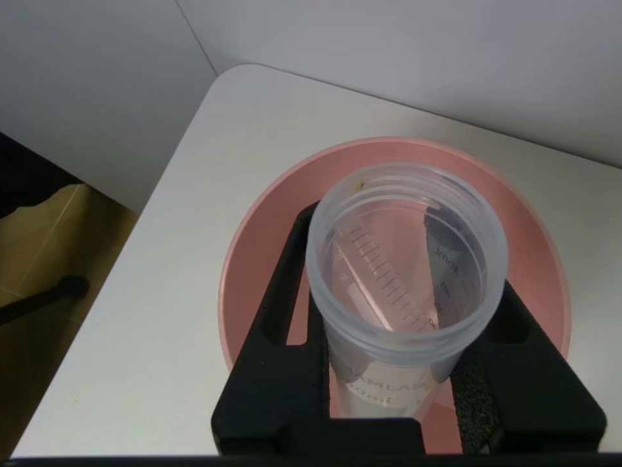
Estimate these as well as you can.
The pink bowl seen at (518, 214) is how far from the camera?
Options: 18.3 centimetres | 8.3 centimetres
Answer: 18.3 centimetres
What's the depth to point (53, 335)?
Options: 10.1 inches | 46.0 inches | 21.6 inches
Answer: 46.0 inches
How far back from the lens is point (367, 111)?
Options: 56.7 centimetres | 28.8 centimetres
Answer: 28.8 centimetres
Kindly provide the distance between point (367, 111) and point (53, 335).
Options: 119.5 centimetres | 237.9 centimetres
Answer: 119.5 centimetres
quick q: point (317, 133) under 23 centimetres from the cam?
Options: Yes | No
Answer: No
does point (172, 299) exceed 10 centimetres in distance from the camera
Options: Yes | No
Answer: Yes
